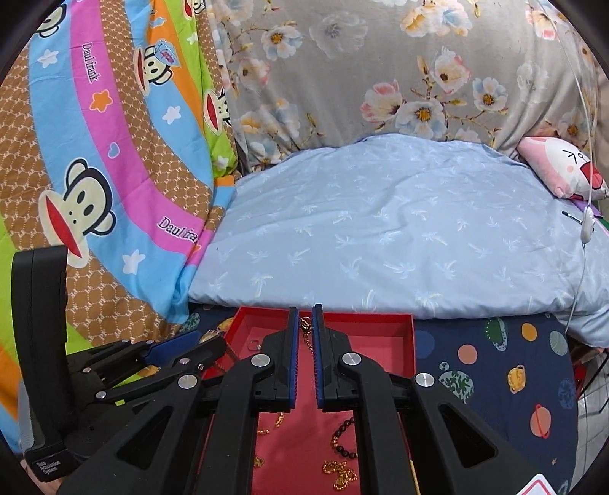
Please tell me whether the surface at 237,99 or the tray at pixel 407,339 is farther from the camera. surface at 237,99
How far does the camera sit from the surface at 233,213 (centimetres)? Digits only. 65.0
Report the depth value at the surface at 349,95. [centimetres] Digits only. 78.2
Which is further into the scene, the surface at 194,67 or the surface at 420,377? surface at 194,67
